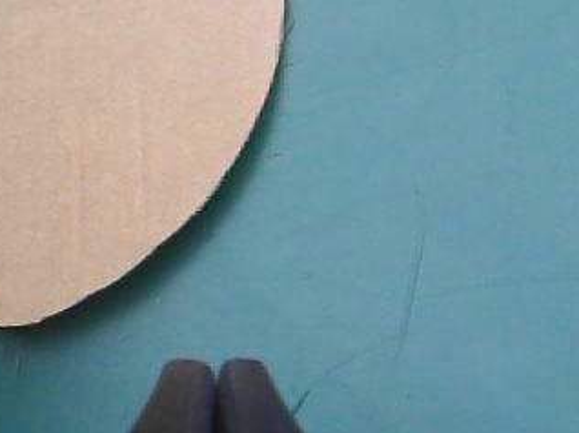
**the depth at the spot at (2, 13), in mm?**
around 227 mm

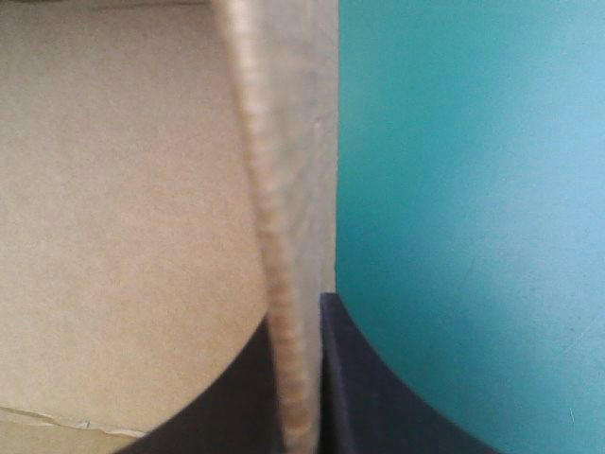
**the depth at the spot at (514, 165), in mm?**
around 379 mm

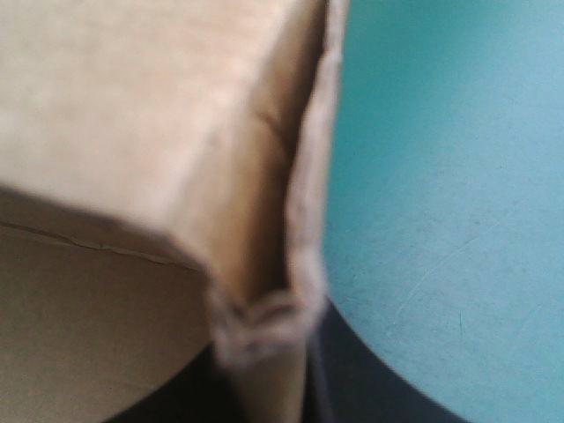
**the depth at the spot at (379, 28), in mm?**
around 309 mm

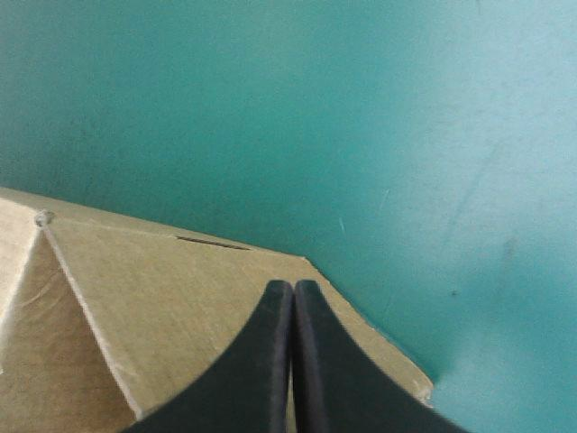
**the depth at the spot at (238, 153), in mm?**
around 326 mm

